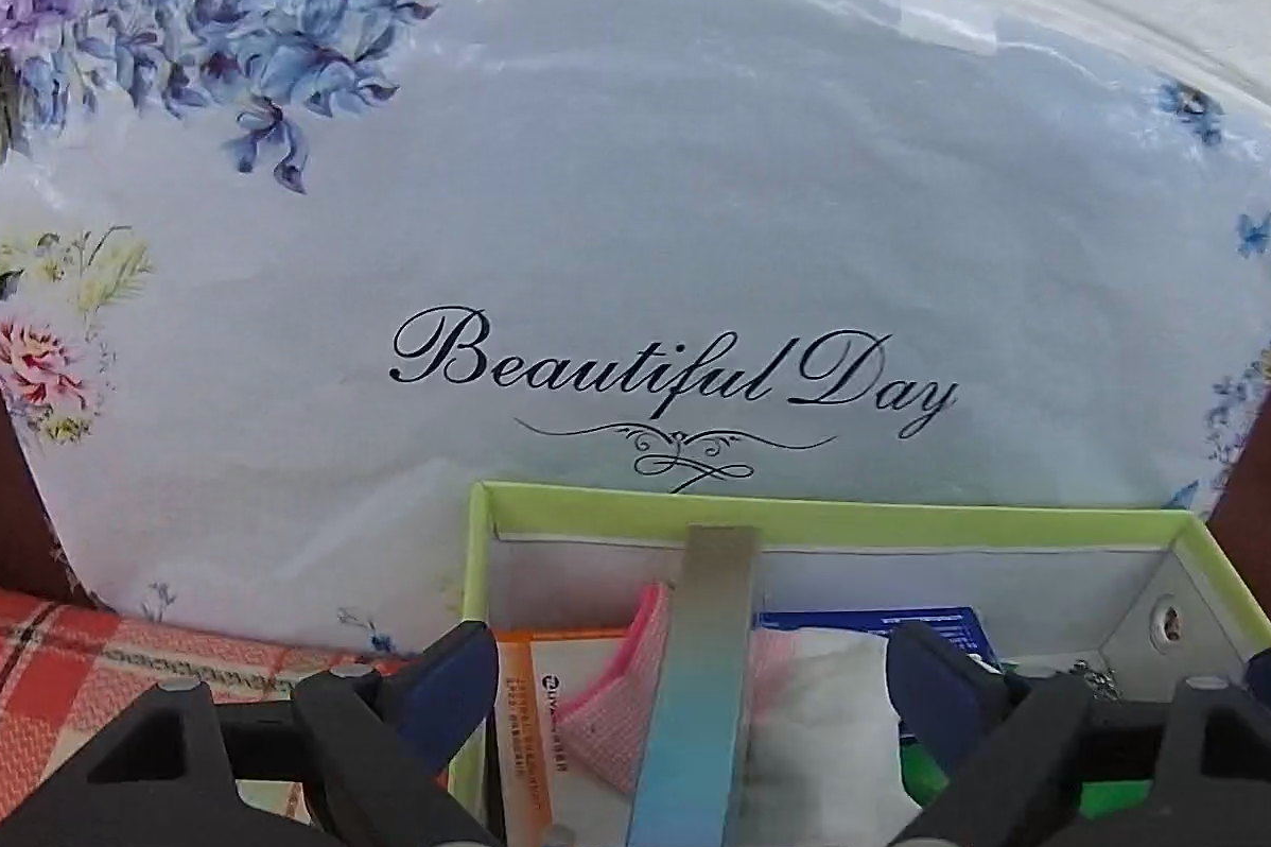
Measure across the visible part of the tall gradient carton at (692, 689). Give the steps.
True size ~ 2.2 cm
Edge pixels: (659, 683), (745, 699)
Size in the image = sqrt((745 - 659)**2 + (699 - 683)**2) = 87 px
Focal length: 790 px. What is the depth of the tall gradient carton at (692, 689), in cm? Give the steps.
Depth = focal length * true size / size in the image = 790 * 2.2 / 87 = 20.0 cm
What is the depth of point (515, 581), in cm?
24.9
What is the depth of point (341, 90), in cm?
17.1
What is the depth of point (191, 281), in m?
0.19
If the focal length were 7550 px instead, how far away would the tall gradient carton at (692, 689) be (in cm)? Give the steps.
Depth = focal length * true size / size in the image = 7550 * 2.2 / 87 = 190.9 cm
